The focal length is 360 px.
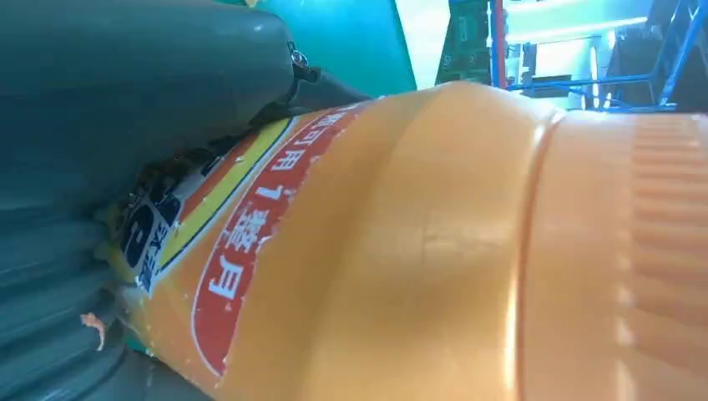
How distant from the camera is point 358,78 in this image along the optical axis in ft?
2.334

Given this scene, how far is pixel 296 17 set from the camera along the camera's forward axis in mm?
511
